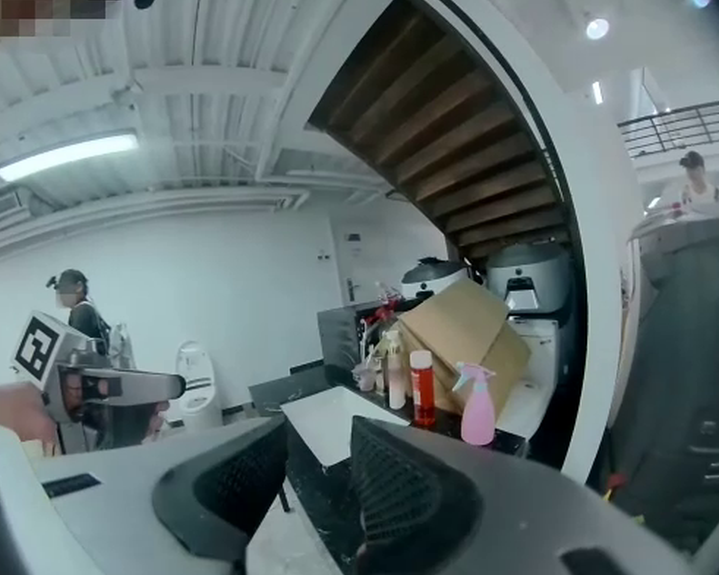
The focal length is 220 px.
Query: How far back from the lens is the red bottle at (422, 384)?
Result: Roughly 0.57 m.
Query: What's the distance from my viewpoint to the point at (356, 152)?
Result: It's about 1.91 m away.
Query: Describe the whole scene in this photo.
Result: A wide-angle view shows a white-walled room with an exposed white ceiling and a staircase overhead. Bottles and a cardboard box sit on a dark counter beside a white basin, with toilets nearby. People wearing dark caps are at the left and right, and dark gripper jaws are in the foreground.
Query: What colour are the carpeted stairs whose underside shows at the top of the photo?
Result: No carpet is visible there; the underside of the stairs shows bare brown slats.
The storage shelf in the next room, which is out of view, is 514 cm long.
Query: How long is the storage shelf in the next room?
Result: 514 cm
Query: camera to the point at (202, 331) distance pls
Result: It's roughly 2.05 m from the lens.
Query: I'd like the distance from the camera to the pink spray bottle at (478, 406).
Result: Roughly 0.47 m from the viewpoint.
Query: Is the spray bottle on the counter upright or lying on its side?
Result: The spray bottle is standing upright.
